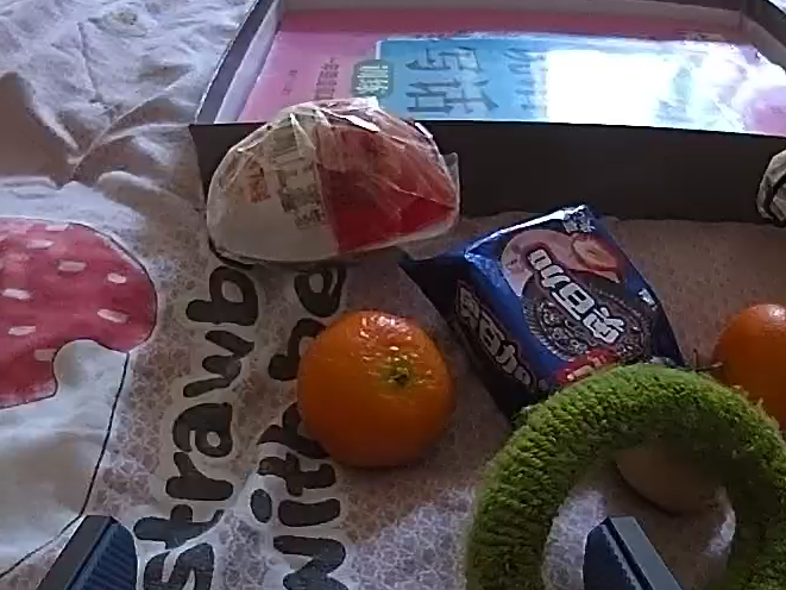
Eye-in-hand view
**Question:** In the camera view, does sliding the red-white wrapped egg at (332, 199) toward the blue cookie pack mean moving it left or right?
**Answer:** Right.

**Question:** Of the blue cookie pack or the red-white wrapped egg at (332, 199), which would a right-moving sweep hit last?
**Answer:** The blue cookie pack.

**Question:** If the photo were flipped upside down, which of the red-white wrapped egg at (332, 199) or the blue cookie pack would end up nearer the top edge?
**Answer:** The blue cookie pack.

